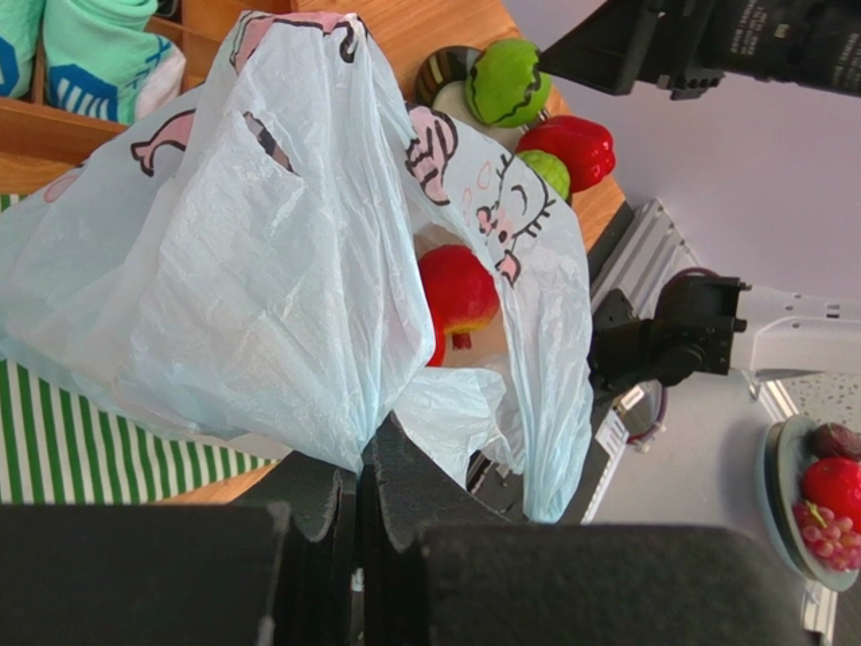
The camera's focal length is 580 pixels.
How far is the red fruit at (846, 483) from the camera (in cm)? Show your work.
Physical size ~ 6.8 cm
Opposite edges: (832, 509), (857, 463)
Size in the image = sqrt((857 - 832)**2 + (509 - 463)**2) = 52 px
Depth = focal length * physical size / size in the image = 580 * 6.8 / 52 = 75.8 cm
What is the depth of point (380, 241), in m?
0.120
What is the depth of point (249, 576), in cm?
3.1
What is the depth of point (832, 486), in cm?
71.8
